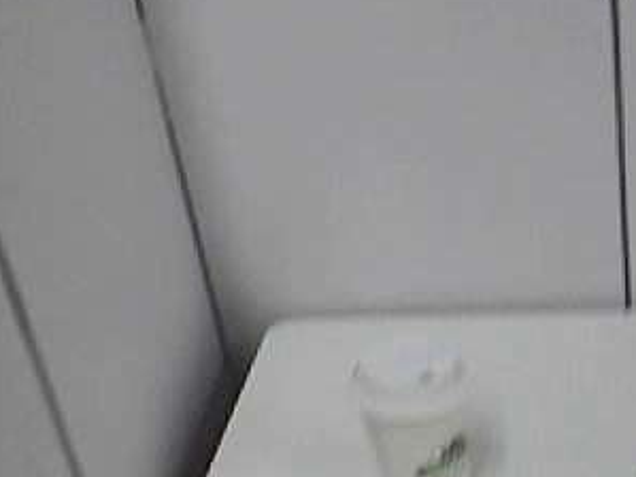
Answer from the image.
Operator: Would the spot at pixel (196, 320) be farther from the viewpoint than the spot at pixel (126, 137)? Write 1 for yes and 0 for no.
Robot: 1
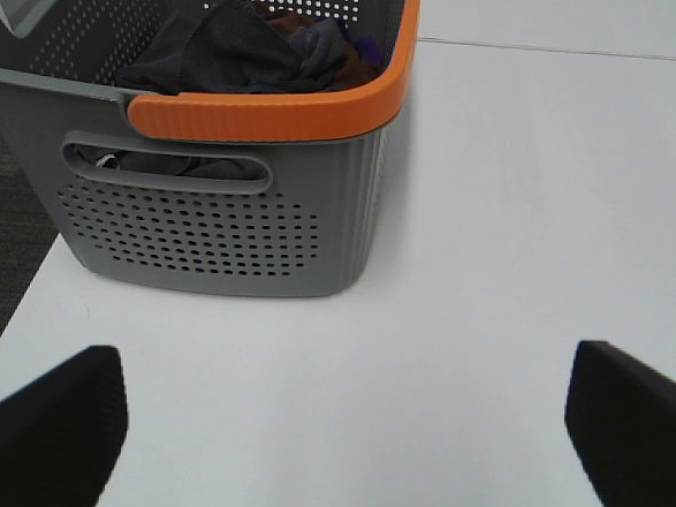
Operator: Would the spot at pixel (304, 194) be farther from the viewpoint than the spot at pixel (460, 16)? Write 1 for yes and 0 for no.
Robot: 0
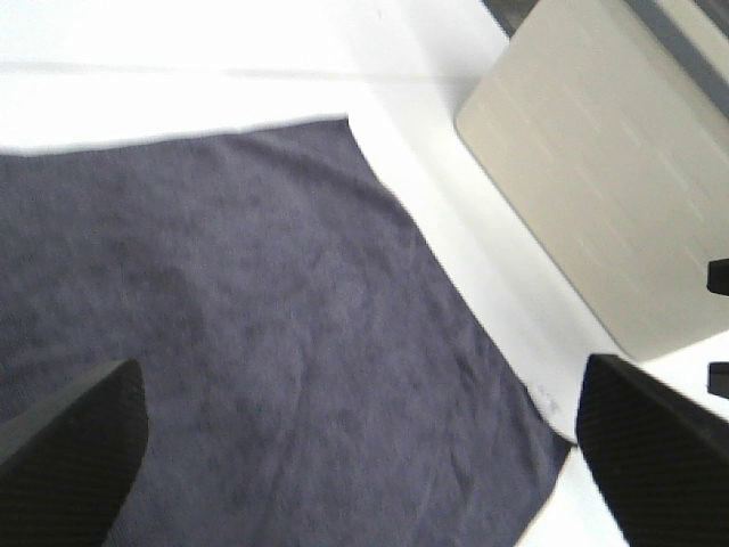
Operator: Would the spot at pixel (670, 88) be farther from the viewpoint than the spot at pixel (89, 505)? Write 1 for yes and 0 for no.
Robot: 1
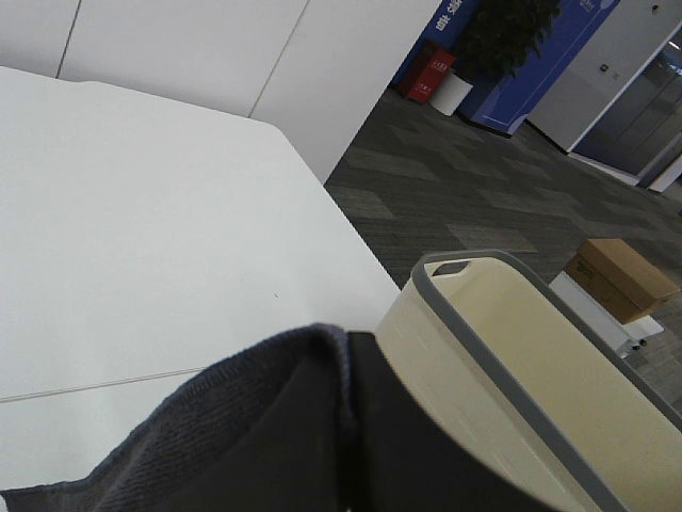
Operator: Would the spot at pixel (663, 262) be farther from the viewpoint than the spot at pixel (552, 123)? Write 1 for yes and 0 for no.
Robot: 0
